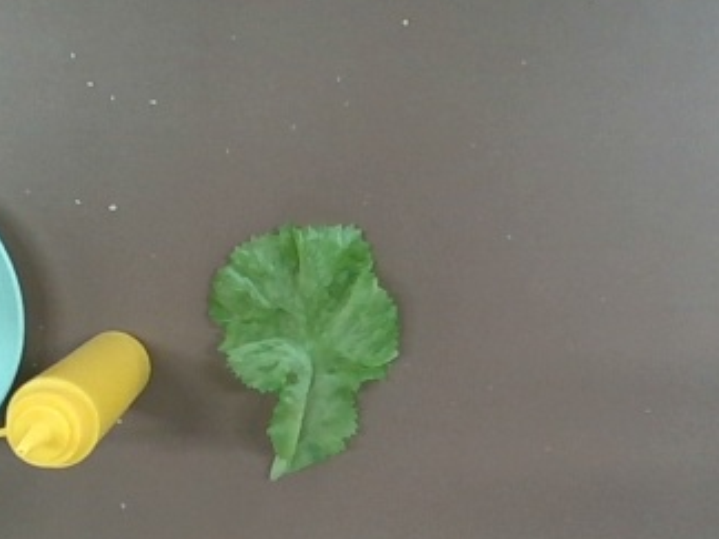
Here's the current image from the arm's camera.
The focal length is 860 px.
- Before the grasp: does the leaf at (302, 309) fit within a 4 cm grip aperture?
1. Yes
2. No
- 2
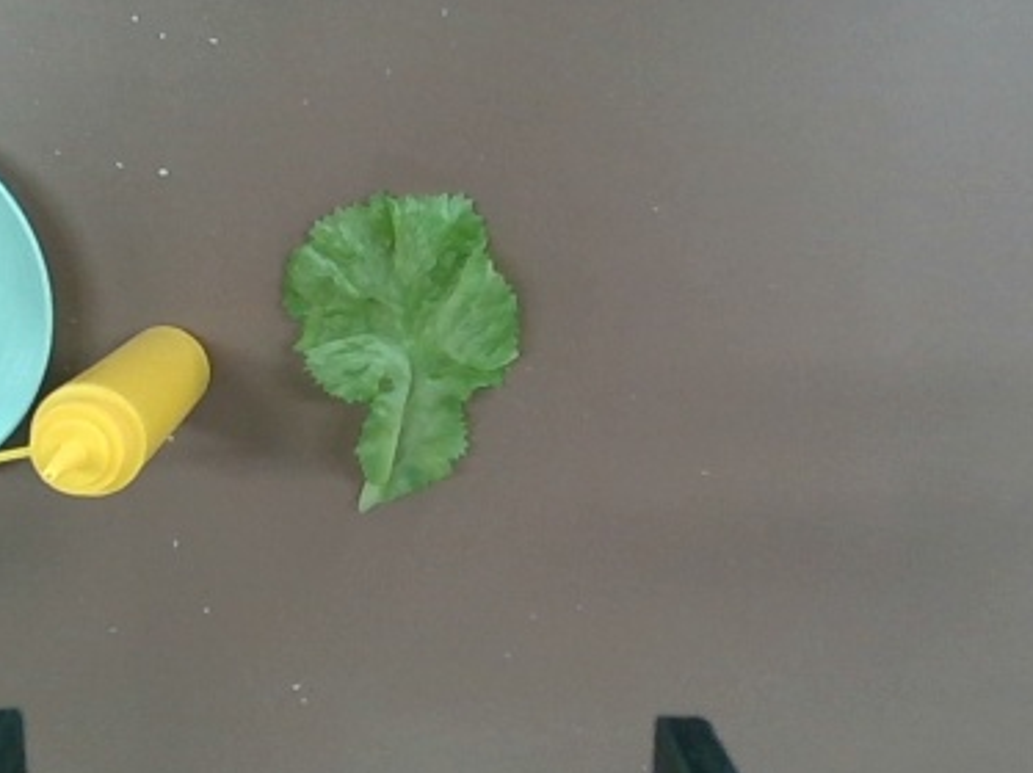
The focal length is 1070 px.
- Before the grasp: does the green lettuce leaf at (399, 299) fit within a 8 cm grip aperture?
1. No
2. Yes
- 1
